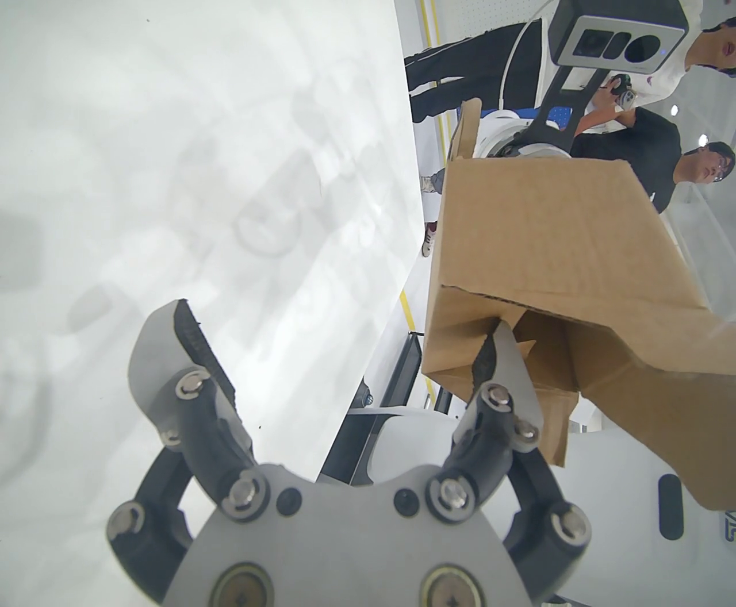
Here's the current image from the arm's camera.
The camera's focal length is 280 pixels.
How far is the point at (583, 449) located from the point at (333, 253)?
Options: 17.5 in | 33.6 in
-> 17.5 in
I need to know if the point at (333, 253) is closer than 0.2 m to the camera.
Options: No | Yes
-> No
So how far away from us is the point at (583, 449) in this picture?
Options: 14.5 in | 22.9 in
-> 14.5 in
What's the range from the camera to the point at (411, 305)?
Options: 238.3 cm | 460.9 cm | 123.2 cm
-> 238.3 cm
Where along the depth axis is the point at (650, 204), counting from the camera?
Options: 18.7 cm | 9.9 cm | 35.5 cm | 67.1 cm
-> 9.9 cm
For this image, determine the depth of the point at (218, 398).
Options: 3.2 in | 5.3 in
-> 3.2 in
